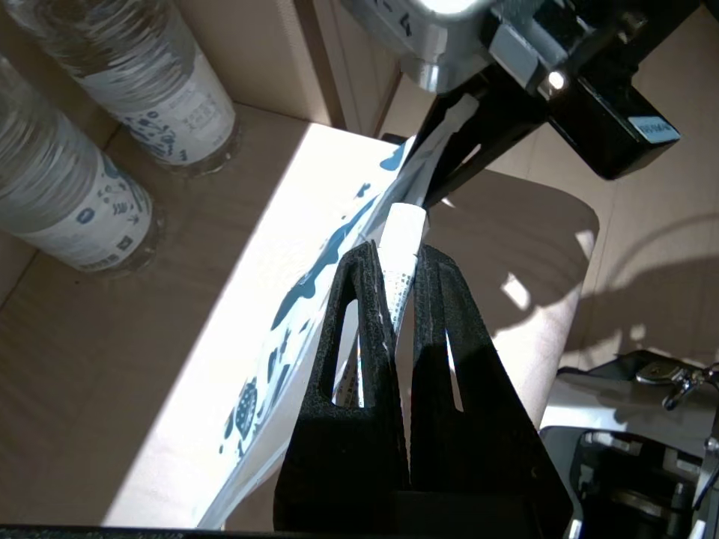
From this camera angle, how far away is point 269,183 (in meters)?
0.34

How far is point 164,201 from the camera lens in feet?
1.15

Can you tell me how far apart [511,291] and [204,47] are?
0.26 meters

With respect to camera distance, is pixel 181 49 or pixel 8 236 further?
pixel 8 236

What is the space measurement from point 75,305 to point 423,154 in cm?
26.8

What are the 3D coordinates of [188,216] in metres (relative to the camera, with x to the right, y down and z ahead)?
(-0.121, -0.037, 0.342)

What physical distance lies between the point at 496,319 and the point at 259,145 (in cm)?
20.7

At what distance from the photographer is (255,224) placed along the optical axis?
331 mm

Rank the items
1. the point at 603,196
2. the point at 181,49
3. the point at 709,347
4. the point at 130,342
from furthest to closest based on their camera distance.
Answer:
the point at 603,196
the point at 709,347
the point at 130,342
the point at 181,49

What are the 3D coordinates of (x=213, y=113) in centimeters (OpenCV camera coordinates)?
(-9.3, -10.0, 31.0)

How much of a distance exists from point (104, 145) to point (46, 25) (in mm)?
156

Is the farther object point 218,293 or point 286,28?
point 218,293

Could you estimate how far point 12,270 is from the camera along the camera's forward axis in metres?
0.34

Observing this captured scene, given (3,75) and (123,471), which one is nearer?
(3,75)

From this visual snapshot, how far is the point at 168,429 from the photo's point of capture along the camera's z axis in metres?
0.29

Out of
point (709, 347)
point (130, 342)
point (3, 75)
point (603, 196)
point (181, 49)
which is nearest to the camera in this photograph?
point (3, 75)

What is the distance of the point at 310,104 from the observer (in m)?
0.34

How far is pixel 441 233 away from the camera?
30.9cm

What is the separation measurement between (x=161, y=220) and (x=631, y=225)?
1.08 meters

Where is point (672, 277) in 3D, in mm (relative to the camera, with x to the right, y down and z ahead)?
(677, 18, 1052)

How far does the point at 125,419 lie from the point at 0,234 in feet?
0.49

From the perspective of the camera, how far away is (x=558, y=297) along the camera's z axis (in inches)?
11.41

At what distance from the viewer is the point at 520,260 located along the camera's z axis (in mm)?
296
